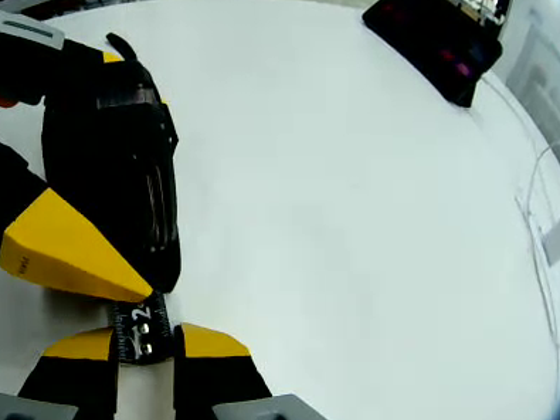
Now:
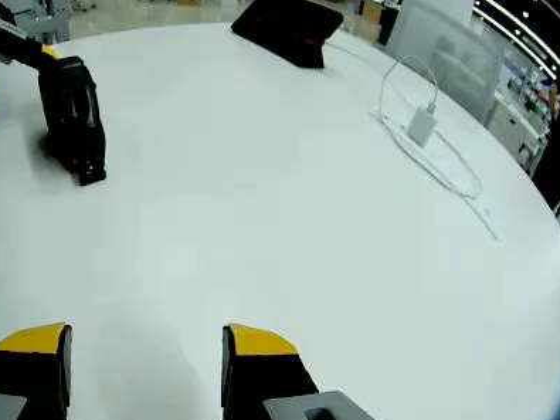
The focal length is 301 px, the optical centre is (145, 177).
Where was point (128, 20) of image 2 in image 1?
out of view
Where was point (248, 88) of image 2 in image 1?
[404, 136]
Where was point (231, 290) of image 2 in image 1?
out of view
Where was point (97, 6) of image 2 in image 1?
out of view
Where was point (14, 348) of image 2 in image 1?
on the gripper
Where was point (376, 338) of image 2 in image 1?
out of view
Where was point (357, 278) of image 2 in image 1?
out of view
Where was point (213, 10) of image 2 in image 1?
out of view
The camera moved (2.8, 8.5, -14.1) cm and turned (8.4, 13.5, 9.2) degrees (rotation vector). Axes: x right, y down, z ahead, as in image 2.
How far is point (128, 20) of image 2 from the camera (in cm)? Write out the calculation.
Same point in image 1: out of view, so can't triangulate
Depth: about 299.6 cm
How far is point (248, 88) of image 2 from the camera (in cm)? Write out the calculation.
Same point in image 1: (404, 136)
Lens distortion: too large to triangulate
Depth: about 38.2 cm
